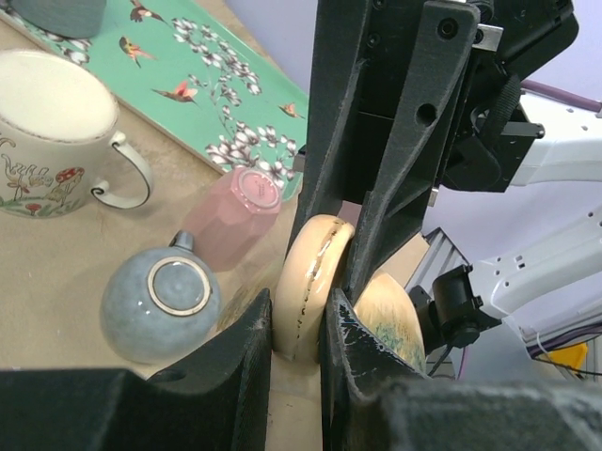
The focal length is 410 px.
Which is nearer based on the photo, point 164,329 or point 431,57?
point 431,57

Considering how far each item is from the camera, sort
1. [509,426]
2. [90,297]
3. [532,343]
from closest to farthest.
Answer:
[509,426] → [90,297] → [532,343]

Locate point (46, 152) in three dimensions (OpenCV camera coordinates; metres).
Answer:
(-0.196, -0.056, 0.324)

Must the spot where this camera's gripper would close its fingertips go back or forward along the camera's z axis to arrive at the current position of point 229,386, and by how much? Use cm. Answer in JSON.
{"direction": "back", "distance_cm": 8.2}

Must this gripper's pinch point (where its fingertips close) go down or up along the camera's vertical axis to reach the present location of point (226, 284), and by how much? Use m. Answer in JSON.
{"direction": "down", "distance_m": 0.041}

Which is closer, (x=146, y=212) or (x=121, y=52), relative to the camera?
(x=146, y=212)

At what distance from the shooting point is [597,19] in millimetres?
541

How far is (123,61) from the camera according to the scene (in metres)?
0.556

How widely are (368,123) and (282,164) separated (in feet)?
1.521

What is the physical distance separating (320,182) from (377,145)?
0.043 m

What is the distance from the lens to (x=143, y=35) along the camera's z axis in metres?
0.608

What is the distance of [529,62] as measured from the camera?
234 mm

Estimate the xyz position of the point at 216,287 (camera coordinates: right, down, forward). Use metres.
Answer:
(-0.074, 0.056, 0.364)

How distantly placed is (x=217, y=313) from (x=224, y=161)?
0.266 metres

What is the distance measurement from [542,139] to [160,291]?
0.310 m

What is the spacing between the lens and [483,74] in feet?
0.774

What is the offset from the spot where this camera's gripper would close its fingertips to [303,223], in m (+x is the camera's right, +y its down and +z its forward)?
(-0.001, -0.027, 0.007)

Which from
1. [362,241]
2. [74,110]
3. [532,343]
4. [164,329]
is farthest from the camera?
[532,343]

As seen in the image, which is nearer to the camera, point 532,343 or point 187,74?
point 187,74

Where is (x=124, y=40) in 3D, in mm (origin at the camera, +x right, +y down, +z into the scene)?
(-245, -257, 578)

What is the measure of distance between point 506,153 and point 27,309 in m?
0.397

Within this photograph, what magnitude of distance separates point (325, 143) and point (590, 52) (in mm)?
615

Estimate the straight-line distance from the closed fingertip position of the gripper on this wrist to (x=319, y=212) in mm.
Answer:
34

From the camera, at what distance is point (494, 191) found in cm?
29.5

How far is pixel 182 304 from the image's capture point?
0.333 meters

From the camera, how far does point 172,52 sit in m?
0.625

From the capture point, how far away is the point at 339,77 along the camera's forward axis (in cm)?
16.3
